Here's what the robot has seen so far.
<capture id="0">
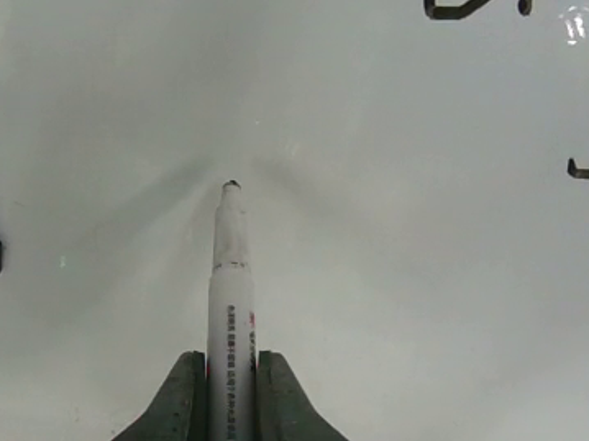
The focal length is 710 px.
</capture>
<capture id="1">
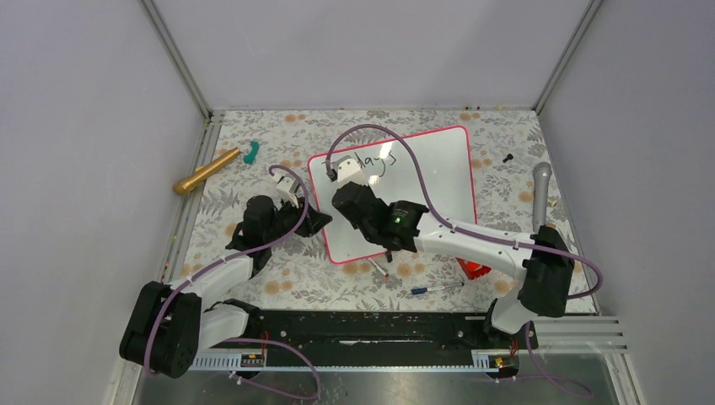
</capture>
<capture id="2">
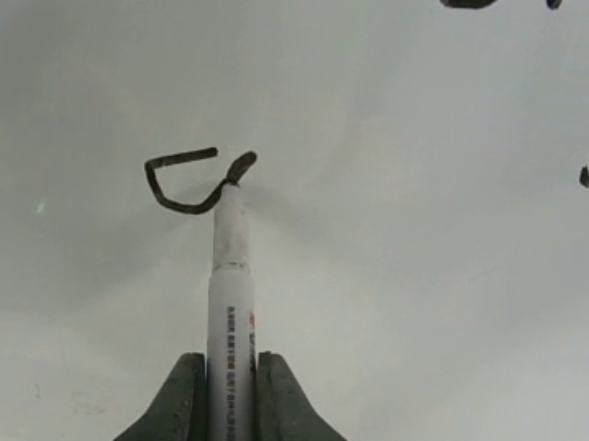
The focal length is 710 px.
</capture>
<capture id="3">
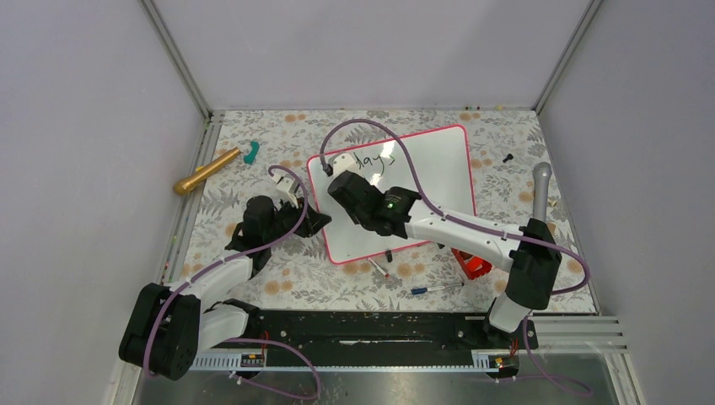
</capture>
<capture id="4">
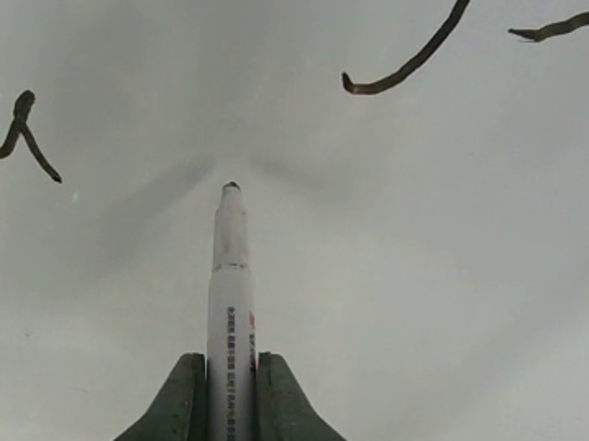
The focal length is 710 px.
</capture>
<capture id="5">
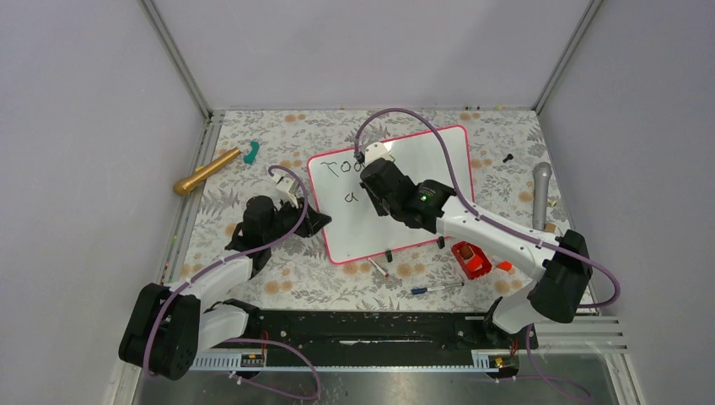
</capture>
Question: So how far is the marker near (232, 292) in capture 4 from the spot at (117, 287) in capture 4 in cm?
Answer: 8.3

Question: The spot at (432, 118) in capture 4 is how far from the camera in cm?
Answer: 18.1

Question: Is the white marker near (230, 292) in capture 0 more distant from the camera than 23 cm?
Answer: no

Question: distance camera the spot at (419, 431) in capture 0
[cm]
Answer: 24.8

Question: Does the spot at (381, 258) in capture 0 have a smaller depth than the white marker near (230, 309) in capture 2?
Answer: no

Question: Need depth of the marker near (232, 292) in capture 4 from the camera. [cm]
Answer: 15.0

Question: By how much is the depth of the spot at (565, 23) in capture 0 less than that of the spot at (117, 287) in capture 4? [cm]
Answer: 4.7

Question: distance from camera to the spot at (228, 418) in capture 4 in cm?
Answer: 11.7

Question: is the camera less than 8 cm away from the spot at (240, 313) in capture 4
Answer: no

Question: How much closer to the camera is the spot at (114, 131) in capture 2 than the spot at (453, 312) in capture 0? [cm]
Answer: 5.2

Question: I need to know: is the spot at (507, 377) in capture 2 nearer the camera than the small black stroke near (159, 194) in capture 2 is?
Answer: no

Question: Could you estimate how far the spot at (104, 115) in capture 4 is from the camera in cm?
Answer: 18.1

